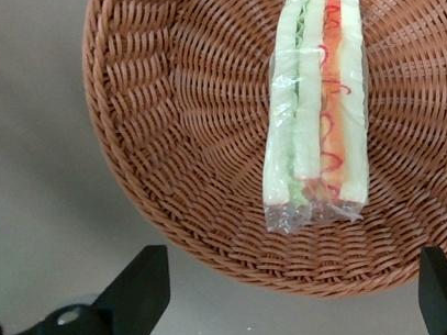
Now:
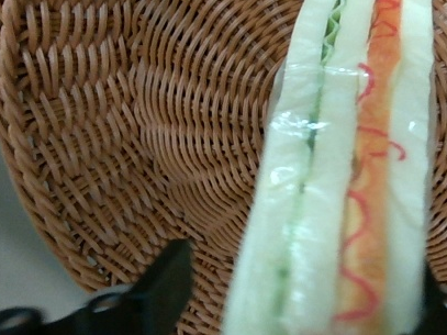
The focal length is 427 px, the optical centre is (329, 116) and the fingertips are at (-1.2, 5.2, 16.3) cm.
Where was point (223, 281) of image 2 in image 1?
[247, 218]
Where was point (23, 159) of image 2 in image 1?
[111, 135]
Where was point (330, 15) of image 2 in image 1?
[297, 20]
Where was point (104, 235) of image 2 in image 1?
[164, 187]
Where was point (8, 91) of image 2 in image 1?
[100, 90]
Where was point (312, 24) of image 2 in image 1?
[287, 26]
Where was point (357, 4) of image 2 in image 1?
[314, 11]
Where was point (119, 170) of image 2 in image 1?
[168, 144]
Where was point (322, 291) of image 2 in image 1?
[313, 158]
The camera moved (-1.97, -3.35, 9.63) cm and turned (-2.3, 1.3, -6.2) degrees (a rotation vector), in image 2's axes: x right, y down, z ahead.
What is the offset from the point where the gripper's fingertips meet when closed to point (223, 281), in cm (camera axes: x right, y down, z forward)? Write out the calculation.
Same point in image 1: (247, 218)
Lens distortion: small
Corrected for the turn = (247, 218) rotated by (2.3, -1.3, 6.2) degrees = (228, 191)
Shift in y = 191 − 281 = -90 px
Pixels from centre = 191 − 116 = 75 px
Depth = (focal length × move down − pixels from centre × move ahead) / shift = (427 × (-3.35) − 75 × 9.63) / (-90) = (-1430.45 − 722.25) / (-90) = -2152.7 / (-90) = 23.9 cm
Right of the camera = (x − centre x) × depth / focal length = (223 − 329) × 23.9 / 427 = -5.9 cm
Down from the camera = (y − centre y) × depth / focal length = (281 − 116) × 23.9 / 427 = 9.2 cm
Offset = (right, down, depth) − fingertips = (-5.9, 9.2, 23.9) − (-1.2, 5.2, 16.3) = (-4.7, 4.0, 7.6) cm
Between the fingers? no
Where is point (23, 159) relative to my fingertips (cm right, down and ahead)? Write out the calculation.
Same point in image 1: (111, 135)
Lens distortion: small
Corrected for the turn = (111, 135) rotated by (2.3, -1.3, 6.2) degrees = (99, 94)
Shift in x = 99 − 23 = 76 px
Pixels from centre = 99 − 329 = -230 px
Depth = (focal length × move right − pixels from centre × move ahead) / shift = (427 × (-1.97) − (-230) × 9.63) / 76 = (-841.19 − (-2214.9)) / 76 = 1373.71 / 76 = 18.1 cm
Right of the camera = (x − centre x) × depth / focal length = (23 − 329) × 18.1 / 427 = -13.0 cm
Down from the camera = (y − centre y) × depth / focal length = (159 − 116) × 18.1 / 427 = 1.8 cm
Offset = (right, down, depth) − fingertips = (-13.0, 1.8, 18.1) − (-1.2, 5.2, 16.3) = (-11.8, -3.4, 1.8) cm
Between the fingers? no
